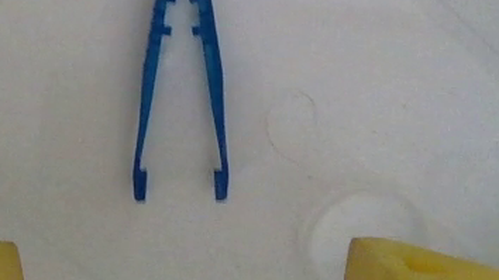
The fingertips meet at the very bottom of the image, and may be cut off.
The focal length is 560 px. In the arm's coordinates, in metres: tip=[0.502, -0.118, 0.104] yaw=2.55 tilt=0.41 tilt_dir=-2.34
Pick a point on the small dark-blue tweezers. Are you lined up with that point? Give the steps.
Small dark-blue tweezers: pixel (209, 18)
Where the gripper would land: (162, 160)
Gap right in the picture ~ 0.014 m
Gap up in the picture ~ 0.043 m
Picture right, in the arm's axes = (cos(yaw), sin(yaw)) = (cos(2.55), sin(2.55)) = (-0.830, 0.558)
Picture up, in the arm's axes = (-sin(yaw), cos(yaw)) = (-0.558, -0.830)
Move = gap right * picture right + gap up * picture up = 0.014 * (-0.830, 0.558) + 0.043 * (-0.558, -0.830) = (-0.036, -0.028) m
Goal = tip + move = (0.502, -0.118) + (-0.036, -0.028) = (0.466, -0.146) m
Distance to move = sqrt((-0.036)**2 + (-0.028)**2) = 0.046 m
Lined up (within 0.02 m)? 0.046 >= 0.02, so no
